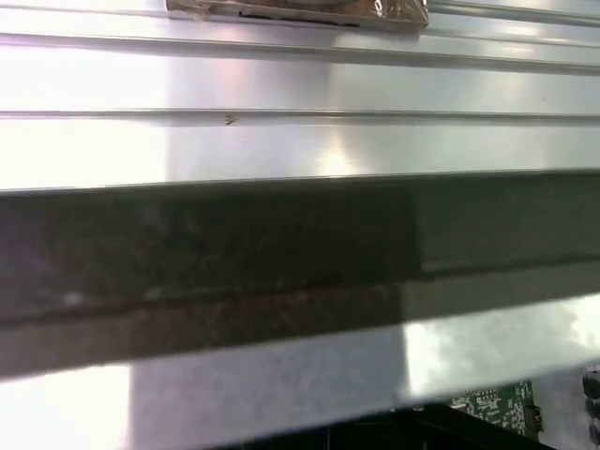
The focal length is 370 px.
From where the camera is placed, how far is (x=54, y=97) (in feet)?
0.618

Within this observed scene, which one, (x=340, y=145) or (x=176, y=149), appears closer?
(x=176, y=149)

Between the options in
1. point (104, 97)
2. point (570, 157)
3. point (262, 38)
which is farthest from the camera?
point (570, 157)

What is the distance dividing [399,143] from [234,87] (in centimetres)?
10.7

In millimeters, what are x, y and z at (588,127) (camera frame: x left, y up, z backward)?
(-219, 77, -277)

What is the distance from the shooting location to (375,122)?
0.769 ft

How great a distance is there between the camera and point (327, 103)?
22.6 cm

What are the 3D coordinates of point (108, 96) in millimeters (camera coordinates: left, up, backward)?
(100, 70, -195)

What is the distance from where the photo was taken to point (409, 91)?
0.240m

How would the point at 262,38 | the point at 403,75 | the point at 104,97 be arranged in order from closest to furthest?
the point at 104,97
the point at 262,38
the point at 403,75

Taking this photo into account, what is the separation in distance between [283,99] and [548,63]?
204 mm

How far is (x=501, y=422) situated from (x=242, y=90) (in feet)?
0.768

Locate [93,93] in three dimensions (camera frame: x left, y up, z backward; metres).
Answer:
(0.107, 0.071, -0.193)

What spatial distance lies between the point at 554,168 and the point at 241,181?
22.5 cm

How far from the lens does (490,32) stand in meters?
0.258

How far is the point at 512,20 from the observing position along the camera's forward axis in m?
0.264

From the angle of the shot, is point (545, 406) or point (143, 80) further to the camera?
point (545, 406)

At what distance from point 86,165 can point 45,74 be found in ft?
0.165

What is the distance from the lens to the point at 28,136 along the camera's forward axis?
18.6 cm

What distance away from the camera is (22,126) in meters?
0.185

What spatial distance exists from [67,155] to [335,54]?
0.163 metres

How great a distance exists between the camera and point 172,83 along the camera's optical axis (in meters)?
0.204

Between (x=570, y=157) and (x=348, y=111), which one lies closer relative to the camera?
(x=348, y=111)
